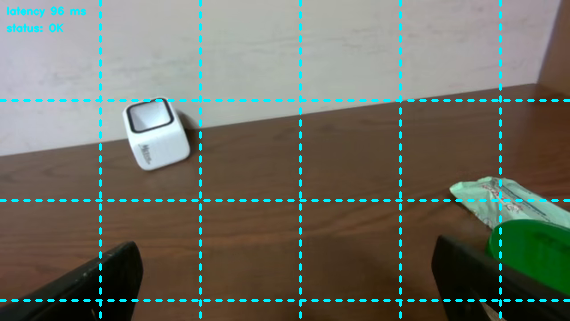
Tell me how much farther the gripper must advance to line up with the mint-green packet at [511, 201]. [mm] roughly 177 millimeters
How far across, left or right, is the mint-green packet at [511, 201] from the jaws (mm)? 232 millimeters right
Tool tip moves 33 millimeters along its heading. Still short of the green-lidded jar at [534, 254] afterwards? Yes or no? yes
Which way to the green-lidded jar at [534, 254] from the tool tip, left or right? right
